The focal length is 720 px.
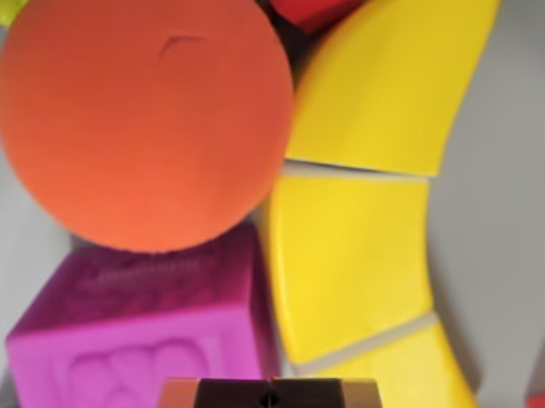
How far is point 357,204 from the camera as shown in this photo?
17.3 centimetres

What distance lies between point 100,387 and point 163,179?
56 millimetres

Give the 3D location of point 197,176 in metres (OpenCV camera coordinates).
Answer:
(-0.013, -0.004, 0.133)

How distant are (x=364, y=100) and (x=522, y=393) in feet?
0.35

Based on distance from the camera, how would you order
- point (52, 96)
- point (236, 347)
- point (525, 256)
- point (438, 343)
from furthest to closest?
1. point (525, 256)
2. point (438, 343)
3. point (236, 347)
4. point (52, 96)

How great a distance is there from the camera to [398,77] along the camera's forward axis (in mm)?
165

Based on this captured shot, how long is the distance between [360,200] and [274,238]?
21mm

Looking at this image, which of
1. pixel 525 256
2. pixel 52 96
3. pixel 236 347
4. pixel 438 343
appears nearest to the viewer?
pixel 52 96

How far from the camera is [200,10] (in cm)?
12.9

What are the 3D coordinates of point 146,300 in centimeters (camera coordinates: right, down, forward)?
(-2.7, 2.1, 16.9)

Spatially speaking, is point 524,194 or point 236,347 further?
point 524,194

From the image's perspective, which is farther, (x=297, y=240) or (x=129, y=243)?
(x=297, y=240)

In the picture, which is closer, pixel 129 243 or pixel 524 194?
pixel 129 243

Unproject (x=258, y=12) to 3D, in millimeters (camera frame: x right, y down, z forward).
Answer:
(-2, -33, 136)

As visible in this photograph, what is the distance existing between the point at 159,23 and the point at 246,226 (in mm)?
81

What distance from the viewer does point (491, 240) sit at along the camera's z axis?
205 millimetres

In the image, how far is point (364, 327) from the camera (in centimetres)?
18.0

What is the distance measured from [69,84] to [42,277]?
9.2 cm

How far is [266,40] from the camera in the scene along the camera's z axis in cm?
13.5

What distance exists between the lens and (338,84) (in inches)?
6.38

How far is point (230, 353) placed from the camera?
0.523ft

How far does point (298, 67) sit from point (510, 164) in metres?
0.07

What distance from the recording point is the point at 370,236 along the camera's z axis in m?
0.17
